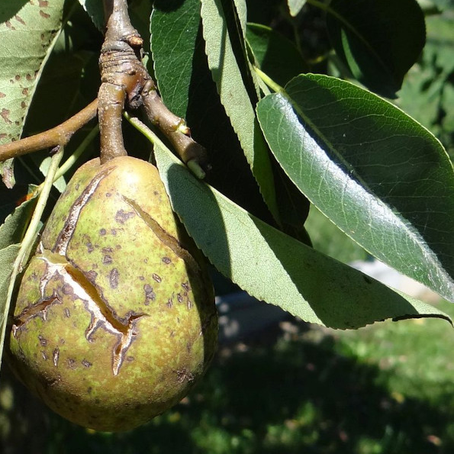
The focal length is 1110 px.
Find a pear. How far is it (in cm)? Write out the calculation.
Location: (113, 303)
Opposite edges: (106, 429), (122, 156)
Apparent size = sqrt((122 - 106)^2 + (429 - 156)^2) = 273 px
Real size: about 7.7 cm
Depth = focal length * real size / apparent size = 1110 * 7.7 / 273 = 31.3 cm
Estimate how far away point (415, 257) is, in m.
0.303
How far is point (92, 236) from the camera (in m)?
0.317
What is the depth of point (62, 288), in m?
0.311
